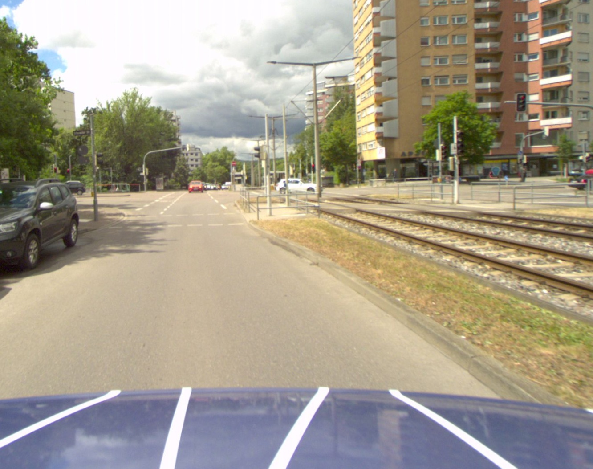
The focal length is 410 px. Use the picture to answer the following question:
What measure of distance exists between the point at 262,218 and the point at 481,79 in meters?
60.8

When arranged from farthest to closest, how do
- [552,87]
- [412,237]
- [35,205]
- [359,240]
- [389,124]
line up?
[552,87], [389,124], [412,237], [359,240], [35,205]

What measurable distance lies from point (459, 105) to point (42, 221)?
50.8 metres

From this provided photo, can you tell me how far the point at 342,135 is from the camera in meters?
71.4

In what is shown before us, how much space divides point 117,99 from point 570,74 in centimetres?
6107

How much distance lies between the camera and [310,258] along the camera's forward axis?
8.04m

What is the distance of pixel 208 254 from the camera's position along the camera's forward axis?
8951mm

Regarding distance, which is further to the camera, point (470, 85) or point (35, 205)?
point (470, 85)

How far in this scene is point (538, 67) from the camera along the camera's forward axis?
64.2 m

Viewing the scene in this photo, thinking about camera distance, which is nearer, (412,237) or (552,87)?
(412,237)

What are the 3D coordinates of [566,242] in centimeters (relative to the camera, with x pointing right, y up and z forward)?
(598, -6, 1165)

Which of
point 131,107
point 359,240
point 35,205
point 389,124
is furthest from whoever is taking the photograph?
point 389,124

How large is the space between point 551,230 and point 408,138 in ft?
165

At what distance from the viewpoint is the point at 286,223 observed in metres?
13.9

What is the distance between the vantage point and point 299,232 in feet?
37.7

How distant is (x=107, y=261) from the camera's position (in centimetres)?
801

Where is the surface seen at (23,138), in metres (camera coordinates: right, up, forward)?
(-9.82, 3.36, 12.46)

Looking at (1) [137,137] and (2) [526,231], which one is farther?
(1) [137,137]

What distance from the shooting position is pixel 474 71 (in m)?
62.4

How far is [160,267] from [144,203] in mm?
20236

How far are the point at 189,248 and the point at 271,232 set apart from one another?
264cm

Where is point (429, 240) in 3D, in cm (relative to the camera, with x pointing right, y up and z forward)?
(322, -10, 1209)

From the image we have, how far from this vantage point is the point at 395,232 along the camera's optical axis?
45.1 feet
